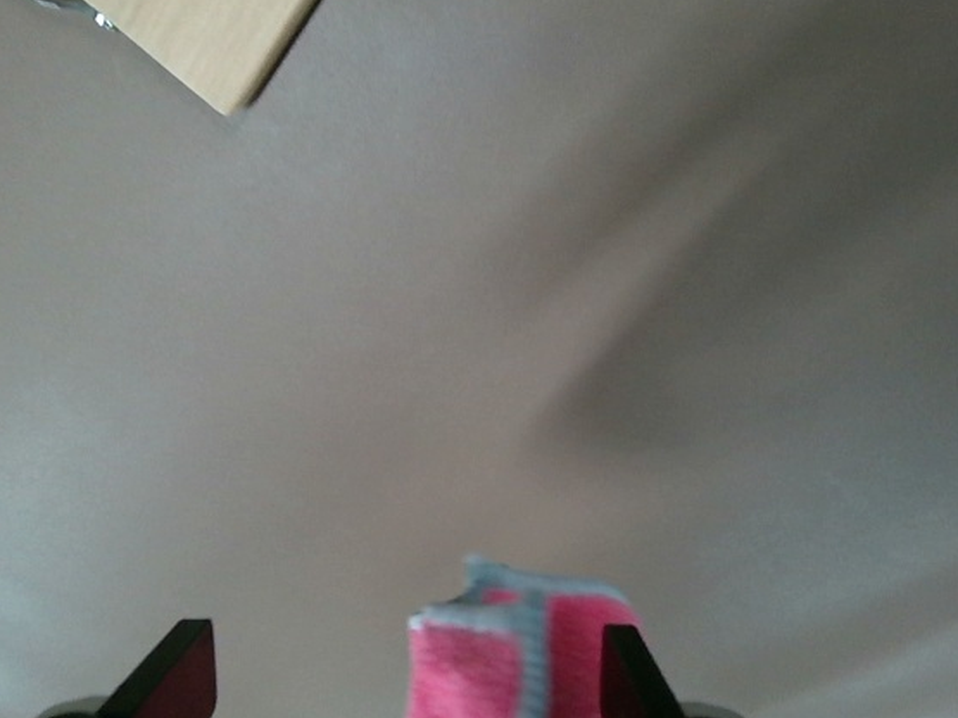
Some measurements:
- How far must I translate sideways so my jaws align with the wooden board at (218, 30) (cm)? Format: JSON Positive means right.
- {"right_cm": -9.1}
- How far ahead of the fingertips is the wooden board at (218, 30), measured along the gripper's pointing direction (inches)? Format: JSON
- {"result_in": 5.7}
